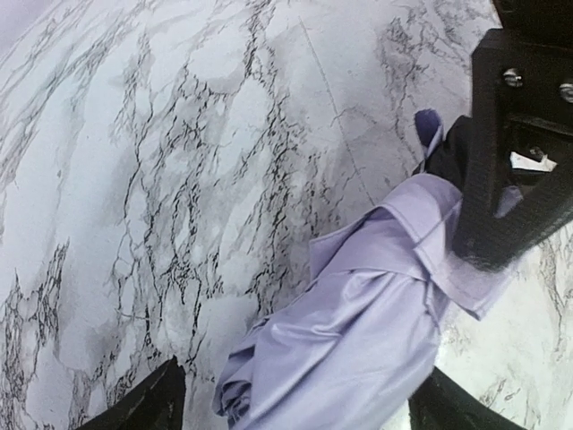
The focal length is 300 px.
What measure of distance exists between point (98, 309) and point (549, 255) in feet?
0.908

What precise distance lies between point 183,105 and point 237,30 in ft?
0.275

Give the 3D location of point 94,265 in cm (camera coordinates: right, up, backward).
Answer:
(-11.6, -2.6, -15.1)

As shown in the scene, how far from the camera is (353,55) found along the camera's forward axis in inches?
7.67

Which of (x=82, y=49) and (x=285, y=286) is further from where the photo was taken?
(x=82, y=49)

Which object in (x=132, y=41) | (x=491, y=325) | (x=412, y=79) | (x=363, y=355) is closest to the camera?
(x=363, y=355)

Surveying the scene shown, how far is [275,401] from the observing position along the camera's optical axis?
67 millimetres

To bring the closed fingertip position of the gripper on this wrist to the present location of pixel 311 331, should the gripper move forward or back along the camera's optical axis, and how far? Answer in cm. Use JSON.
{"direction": "back", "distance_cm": 1.8}

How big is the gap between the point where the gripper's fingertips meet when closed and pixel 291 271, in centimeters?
6.2

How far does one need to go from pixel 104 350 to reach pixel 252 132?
6.05 inches

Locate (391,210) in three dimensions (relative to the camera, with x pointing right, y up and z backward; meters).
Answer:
(0.032, 0.003, -0.093)

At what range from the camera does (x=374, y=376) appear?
6.9 centimetres

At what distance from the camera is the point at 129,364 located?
0.133 m

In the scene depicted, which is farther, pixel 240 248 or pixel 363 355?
pixel 240 248

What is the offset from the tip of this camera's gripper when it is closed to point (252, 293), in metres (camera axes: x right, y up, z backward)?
(-0.020, 0.018, -0.052)

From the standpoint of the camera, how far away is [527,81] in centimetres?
7.1

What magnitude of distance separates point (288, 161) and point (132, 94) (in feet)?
0.438

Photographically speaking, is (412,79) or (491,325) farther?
(412,79)

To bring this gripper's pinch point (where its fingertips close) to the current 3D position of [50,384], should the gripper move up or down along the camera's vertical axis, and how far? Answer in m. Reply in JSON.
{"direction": "down", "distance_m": 0.048}

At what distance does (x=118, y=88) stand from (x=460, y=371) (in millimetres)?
296

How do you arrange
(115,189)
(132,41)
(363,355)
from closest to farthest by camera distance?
1. (363,355)
2. (115,189)
3. (132,41)

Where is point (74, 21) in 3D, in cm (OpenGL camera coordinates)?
(-26.0, 23.7, -24.1)

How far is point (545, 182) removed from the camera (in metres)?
0.063

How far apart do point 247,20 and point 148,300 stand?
0.734ft

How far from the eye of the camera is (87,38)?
223 millimetres

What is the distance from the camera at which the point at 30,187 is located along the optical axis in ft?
0.556

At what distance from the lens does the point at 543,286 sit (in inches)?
5.48
